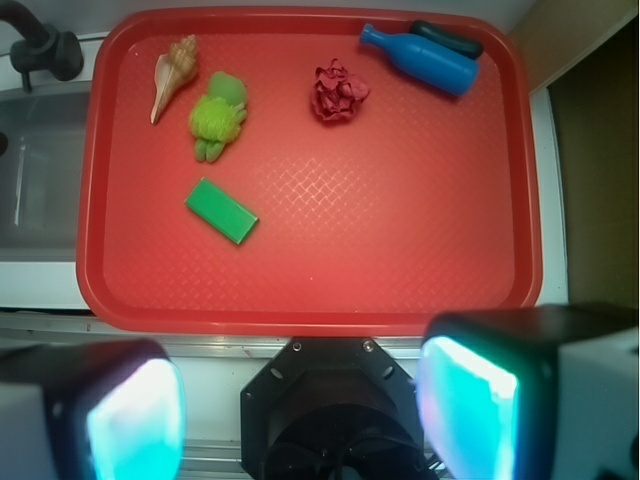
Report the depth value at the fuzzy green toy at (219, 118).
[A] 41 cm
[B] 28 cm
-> [B] 28 cm
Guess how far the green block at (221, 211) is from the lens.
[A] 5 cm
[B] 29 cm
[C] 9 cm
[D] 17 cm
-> [B] 29 cm
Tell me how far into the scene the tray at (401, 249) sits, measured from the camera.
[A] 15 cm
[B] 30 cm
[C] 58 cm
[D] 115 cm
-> [B] 30 cm
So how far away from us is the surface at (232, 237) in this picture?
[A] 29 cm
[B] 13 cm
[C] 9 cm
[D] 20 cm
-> [A] 29 cm
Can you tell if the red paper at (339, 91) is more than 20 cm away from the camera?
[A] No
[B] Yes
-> [B] Yes
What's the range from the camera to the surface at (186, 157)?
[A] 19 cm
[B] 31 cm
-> [B] 31 cm
